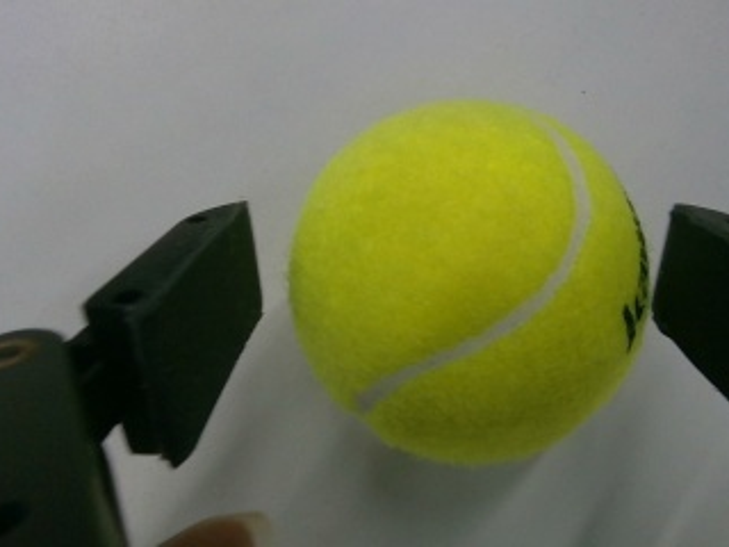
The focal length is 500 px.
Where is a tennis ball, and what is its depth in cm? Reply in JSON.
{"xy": [468, 267], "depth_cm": 6.3}
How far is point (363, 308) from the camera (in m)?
0.07
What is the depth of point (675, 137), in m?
0.15
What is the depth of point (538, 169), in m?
0.07
